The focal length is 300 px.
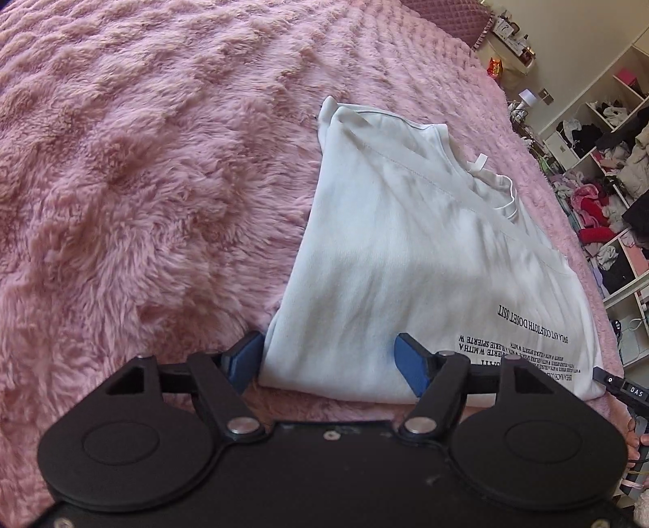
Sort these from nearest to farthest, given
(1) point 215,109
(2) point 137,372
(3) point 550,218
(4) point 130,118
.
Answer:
(2) point 137,372 < (4) point 130,118 < (1) point 215,109 < (3) point 550,218

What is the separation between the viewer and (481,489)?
1.51 inches

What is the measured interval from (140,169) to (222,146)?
0.180 ft

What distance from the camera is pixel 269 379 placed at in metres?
0.123

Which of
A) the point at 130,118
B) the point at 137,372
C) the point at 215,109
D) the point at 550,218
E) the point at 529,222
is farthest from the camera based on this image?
the point at 550,218

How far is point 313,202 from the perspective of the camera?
7.19 inches

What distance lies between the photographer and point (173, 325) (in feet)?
0.362

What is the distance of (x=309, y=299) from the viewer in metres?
0.146

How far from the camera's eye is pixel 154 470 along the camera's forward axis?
4.0cm

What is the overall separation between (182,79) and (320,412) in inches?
9.67

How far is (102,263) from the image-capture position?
10.2 centimetres

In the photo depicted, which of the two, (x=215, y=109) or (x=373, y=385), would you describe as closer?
(x=373, y=385)

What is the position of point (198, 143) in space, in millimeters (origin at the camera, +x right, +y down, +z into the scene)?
(-82, -73, 162)

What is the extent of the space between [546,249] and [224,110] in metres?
0.470

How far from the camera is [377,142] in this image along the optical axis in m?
0.259

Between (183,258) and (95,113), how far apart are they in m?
0.122

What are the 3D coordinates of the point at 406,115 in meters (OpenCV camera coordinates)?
(0.097, -0.192, 0.351)

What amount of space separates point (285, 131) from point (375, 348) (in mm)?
170

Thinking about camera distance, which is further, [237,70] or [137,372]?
[237,70]

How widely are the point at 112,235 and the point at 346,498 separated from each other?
0.443 feet

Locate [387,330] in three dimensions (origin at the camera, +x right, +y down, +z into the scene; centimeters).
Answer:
(3.0, 3.7, 15.9)

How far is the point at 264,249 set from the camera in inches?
6.02

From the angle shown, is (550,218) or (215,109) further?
(550,218)
